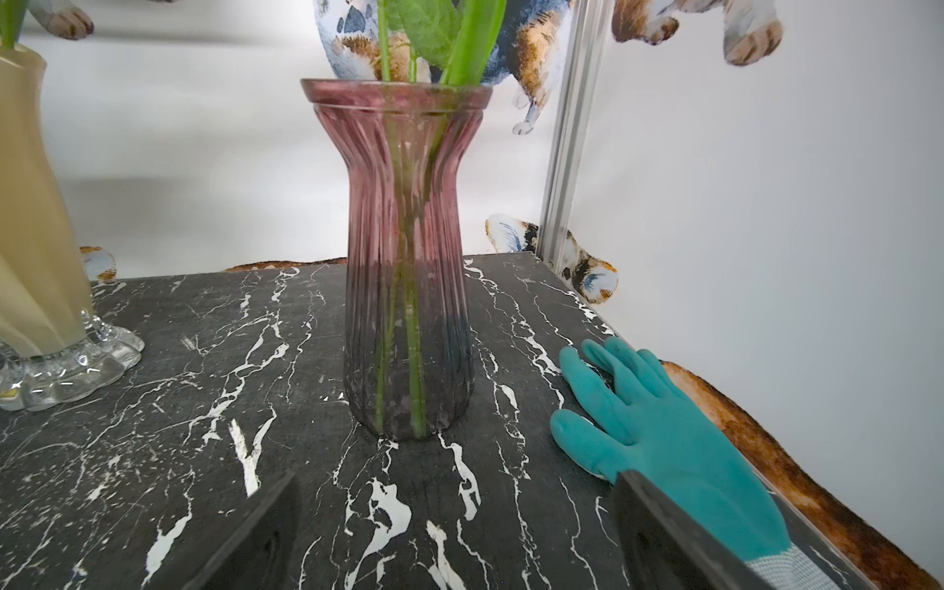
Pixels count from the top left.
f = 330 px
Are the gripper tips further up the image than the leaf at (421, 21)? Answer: No.
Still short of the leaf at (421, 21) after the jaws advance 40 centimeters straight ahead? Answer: No.
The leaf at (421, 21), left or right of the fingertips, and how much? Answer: Left by 1.1 inches.
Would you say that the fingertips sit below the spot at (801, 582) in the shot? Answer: No.
